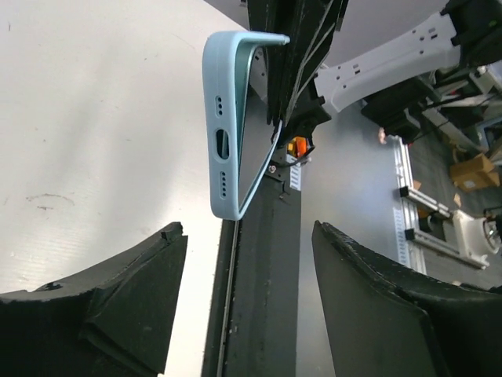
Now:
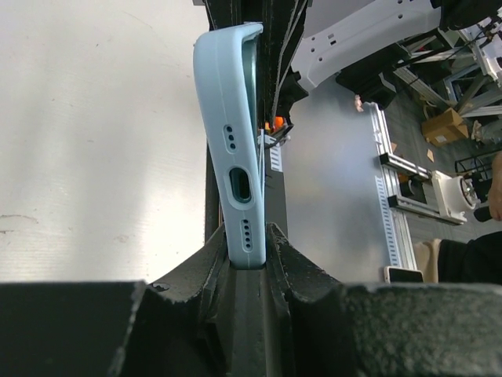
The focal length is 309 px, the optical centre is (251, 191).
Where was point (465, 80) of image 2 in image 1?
[498, 127]
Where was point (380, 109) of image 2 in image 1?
[403, 143]
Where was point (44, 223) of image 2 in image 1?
[78, 206]
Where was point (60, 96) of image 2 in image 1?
[107, 99]
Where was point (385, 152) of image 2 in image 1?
[405, 186]
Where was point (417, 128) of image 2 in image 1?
[445, 171]
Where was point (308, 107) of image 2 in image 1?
[332, 135]
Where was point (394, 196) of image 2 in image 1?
[412, 230]
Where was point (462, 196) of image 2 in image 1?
[484, 239]
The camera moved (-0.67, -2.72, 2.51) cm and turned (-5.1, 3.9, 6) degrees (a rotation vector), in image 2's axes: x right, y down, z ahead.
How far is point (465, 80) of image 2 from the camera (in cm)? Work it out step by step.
Same point in image 1: (498, 127)
Lens distortion: small
Corrected for the turn = (498, 127) rotated by (5.1, -3.9, -6) degrees = (462, 78)
Parallax in x = 462 − 465 = -3 px, too small to triangulate
Estimated depth ≈ 281.3 cm
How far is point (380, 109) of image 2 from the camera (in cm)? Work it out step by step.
Same point in image 1: (403, 143)
Lens distortion: small
Corrected for the turn = (403, 143) rotated by (5.1, -3.9, -6) degrees = (373, 102)
Parallax in x = 373 − 380 = -7 px, too small to triangulate
Estimated depth ≈ 87.3 cm
